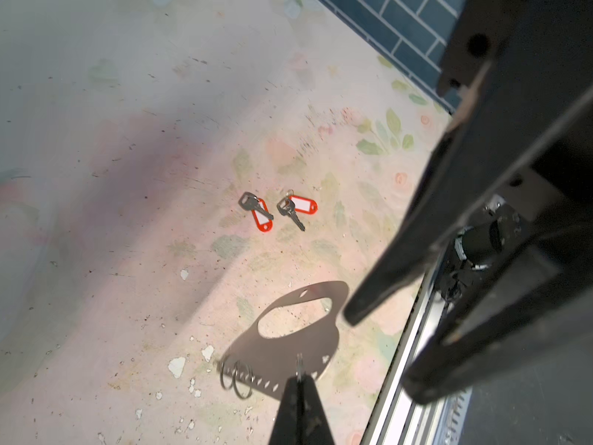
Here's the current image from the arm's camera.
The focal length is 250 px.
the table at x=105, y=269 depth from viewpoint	29 centimetres
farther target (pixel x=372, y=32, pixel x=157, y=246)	pixel x=372, y=32
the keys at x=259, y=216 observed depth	36 centimetres
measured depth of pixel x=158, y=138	35 centimetres
